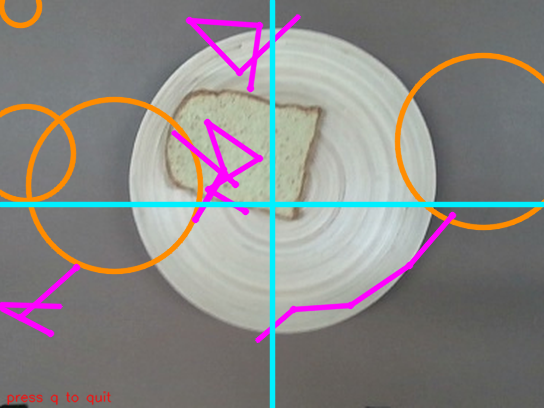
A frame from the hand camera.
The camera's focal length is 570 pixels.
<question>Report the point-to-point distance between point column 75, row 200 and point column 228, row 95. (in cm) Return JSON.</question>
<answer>{"result_cm": 21.0}</answer>
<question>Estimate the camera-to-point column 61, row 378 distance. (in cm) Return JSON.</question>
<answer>{"result_cm": 63.4}</answer>
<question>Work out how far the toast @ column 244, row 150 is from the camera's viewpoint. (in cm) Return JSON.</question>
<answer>{"result_cm": 56.8}</answer>
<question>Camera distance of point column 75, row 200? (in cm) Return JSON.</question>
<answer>{"result_cm": 61.3}</answer>
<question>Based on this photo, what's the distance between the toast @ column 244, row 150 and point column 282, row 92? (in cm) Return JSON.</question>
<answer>{"result_cm": 6.9}</answer>
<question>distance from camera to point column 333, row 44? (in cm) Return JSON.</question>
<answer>{"result_cm": 54.8}</answer>
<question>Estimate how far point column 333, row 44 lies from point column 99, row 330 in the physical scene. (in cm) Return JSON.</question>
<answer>{"result_cm": 39.7}</answer>
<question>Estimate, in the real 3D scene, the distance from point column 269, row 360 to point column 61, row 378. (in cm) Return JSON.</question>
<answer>{"result_cm": 24.3}</answer>
